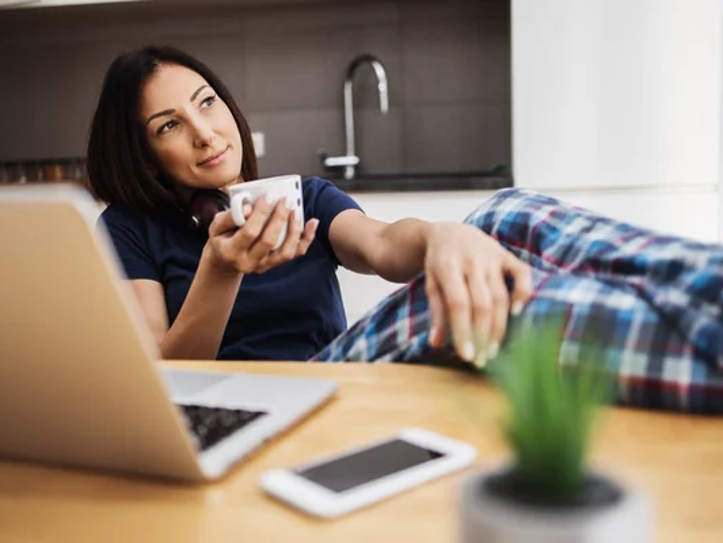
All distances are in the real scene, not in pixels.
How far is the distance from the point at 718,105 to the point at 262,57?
5.50 ft

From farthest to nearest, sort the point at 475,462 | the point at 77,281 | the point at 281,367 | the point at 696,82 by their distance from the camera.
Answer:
1. the point at 696,82
2. the point at 281,367
3. the point at 475,462
4. the point at 77,281

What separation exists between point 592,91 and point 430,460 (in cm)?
208

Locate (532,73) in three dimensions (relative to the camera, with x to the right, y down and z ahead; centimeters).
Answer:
(52, -60, 242)

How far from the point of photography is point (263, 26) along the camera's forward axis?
3.09 meters

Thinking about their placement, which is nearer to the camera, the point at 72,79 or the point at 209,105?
the point at 209,105

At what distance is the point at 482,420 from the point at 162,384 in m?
0.25

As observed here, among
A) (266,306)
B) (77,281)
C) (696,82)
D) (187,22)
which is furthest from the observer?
(187,22)

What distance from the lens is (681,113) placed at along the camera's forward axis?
2359 mm

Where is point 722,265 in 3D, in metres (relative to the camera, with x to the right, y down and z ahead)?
(0.30, -0.01, 0.66)

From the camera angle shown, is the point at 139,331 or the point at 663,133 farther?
the point at 663,133

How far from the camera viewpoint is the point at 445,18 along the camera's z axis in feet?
9.62

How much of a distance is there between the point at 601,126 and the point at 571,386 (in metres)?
2.28

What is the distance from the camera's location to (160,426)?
1.59 feet

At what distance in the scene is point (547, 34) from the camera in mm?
2393

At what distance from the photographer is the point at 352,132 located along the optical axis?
3.00 metres

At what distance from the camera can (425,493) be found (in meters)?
0.51

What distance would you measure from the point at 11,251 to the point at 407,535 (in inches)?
10.7

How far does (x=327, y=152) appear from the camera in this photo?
310 centimetres

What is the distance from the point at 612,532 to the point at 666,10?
2373 mm

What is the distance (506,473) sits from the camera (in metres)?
0.28

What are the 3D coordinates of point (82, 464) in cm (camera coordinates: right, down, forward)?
(-21, 14, 58)

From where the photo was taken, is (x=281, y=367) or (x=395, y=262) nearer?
(x=281, y=367)
